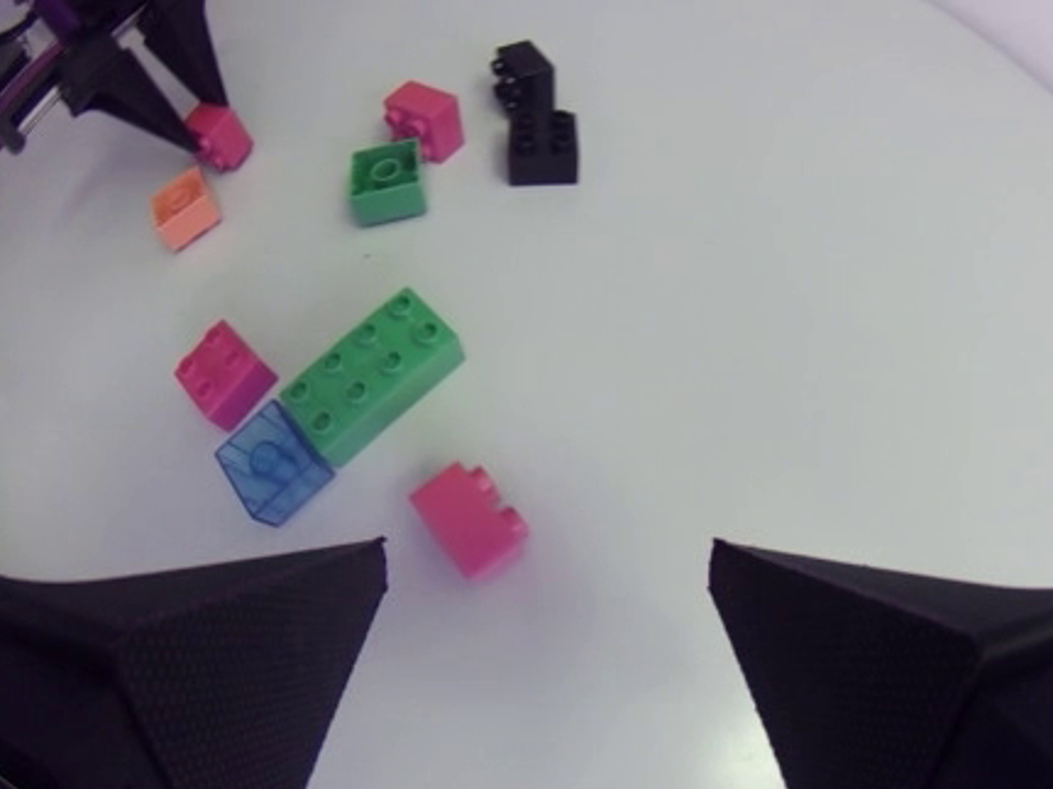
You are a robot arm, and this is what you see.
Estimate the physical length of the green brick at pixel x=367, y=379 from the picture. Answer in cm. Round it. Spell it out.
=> Six centimetres.
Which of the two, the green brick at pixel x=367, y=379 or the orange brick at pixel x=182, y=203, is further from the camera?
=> The orange brick.
